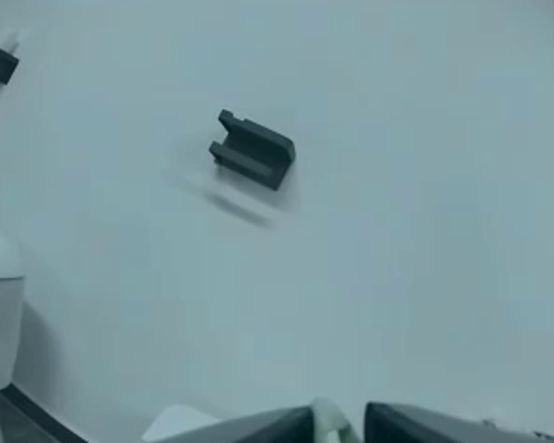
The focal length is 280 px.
**Question:** From the camera, how far is the spot at pixel <380, 160>?
**Answer:** 0.638m

**Question:** 0.4m: is the spot at pixel <445, 113> farther than that from the camera? Write 1 for yes and 0 for no.
**Answer:** 1

**Question:** what is distance of the spot at pixel <125, 395> to the camera
**Answer:** 0.669m

**Question:** What's the z-distance of the spot at pixel <358, 123> from the camera?
**Answer:** 0.654m

